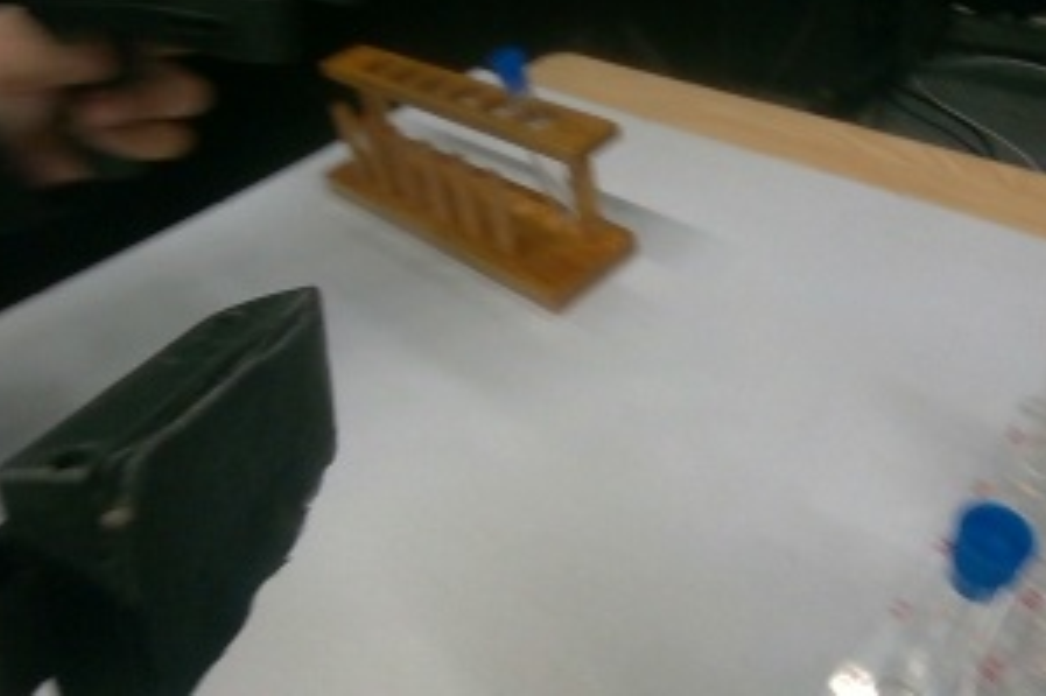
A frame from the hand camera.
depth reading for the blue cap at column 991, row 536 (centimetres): 16.3
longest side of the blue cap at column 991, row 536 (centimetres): 2.2
